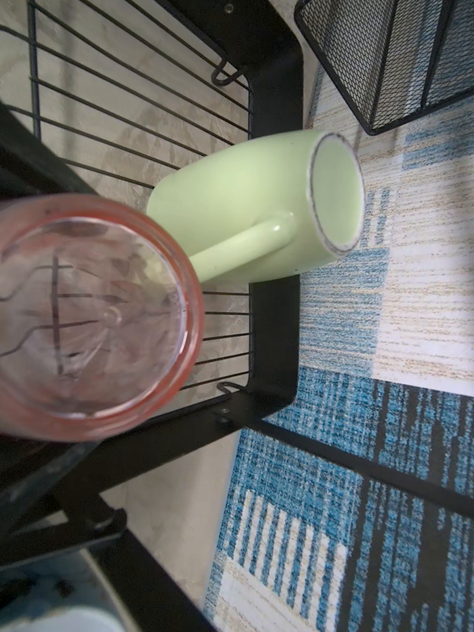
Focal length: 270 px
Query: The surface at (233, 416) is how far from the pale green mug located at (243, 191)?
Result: 146 millimeters or so.
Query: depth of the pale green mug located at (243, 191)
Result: About 129 millimeters.
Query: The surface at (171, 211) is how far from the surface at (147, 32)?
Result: The distance is about 141 millimeters.
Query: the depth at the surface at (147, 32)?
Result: Around 191 millimeters.
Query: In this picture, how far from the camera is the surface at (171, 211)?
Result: Its depth is about 163 millimeters.
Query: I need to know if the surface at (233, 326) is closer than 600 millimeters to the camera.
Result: Yep
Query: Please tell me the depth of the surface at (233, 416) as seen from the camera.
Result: It's 195 millimeters away.
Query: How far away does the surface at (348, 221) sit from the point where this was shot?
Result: Roughly 141 millimeters.
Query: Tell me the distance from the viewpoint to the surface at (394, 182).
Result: The depth is 280 millimeters.
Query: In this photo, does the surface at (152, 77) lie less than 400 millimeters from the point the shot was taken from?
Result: Yep
